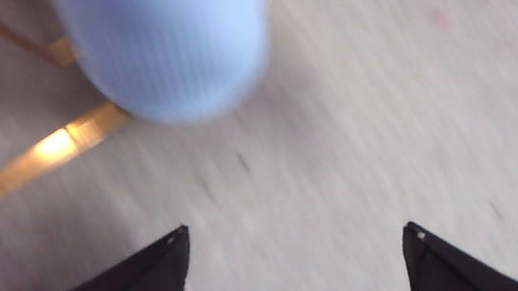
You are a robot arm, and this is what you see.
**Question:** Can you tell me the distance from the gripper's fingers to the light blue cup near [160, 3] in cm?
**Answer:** 7.8

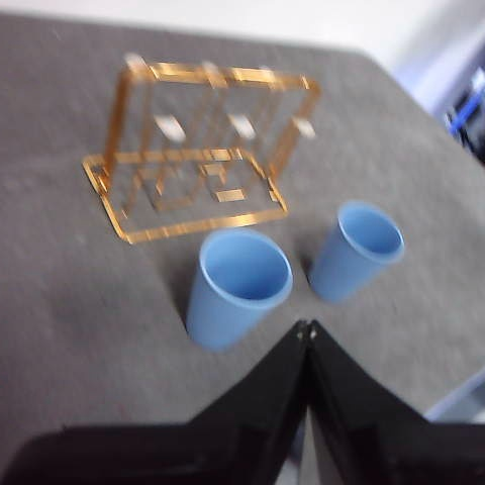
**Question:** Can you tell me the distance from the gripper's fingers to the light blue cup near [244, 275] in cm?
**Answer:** 32.5

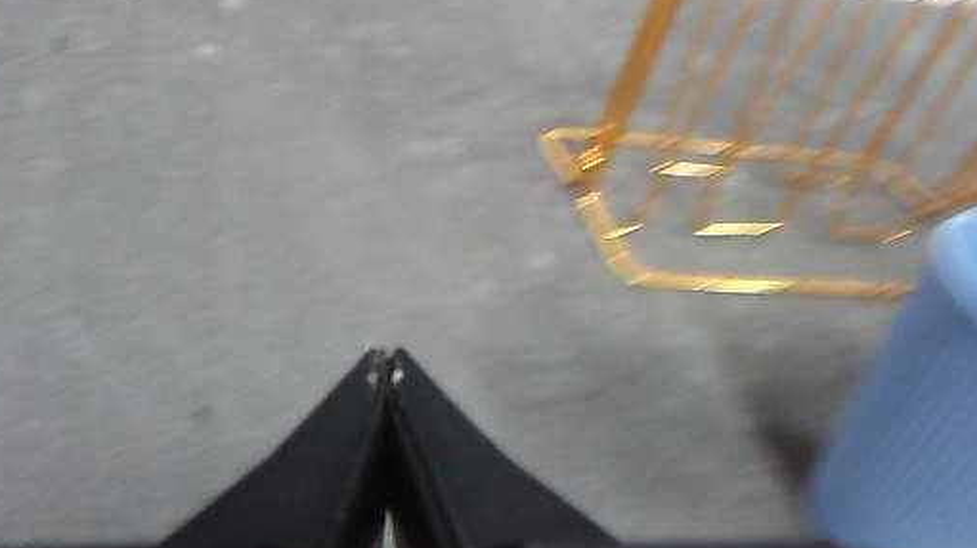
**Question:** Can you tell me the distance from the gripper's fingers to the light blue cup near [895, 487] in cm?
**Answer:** 21.4

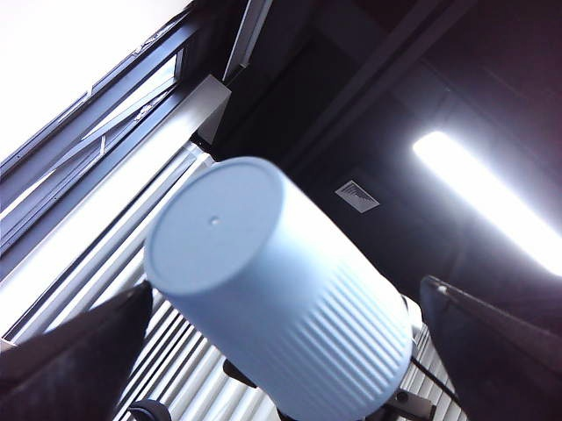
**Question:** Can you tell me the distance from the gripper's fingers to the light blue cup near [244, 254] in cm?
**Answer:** 3.0

